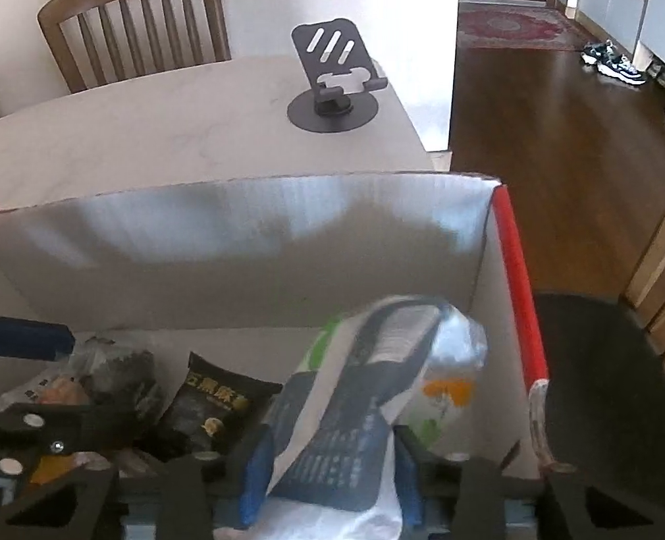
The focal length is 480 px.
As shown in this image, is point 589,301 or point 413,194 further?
point 589,301

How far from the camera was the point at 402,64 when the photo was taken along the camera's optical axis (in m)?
1.22

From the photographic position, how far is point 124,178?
0.40 m

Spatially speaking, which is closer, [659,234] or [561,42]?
[659,234]

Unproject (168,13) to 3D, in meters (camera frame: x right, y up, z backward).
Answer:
(-0.383, 0.619, -1.012)

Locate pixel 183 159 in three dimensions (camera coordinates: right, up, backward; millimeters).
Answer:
(-129, 98, -410)

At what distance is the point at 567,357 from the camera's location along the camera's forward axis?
59.4 cm

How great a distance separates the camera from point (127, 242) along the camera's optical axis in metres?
0.23

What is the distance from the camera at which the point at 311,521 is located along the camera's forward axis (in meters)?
0.10

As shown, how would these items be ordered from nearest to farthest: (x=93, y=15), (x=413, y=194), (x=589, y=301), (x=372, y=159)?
(x=413, y=194), (x=372, y=159), (x=589, y=301), (x=93, y=15)

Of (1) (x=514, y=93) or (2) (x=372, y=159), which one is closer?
(2) (x=372, y=159)

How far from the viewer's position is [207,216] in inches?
8.75

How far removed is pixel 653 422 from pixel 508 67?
1846 mm

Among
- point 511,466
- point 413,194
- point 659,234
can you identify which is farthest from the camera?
point 659,234

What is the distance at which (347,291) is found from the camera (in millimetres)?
260

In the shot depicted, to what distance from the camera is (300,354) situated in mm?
276

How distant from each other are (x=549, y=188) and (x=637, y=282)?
0.91m

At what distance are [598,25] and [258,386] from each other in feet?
9.27

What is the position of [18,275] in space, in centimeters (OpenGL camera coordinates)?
(-18.5, 0.1, -24.9)

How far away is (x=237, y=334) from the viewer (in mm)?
287

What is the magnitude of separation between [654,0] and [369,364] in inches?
96.24

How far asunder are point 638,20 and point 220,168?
2.39 metres

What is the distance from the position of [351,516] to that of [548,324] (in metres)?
0.61
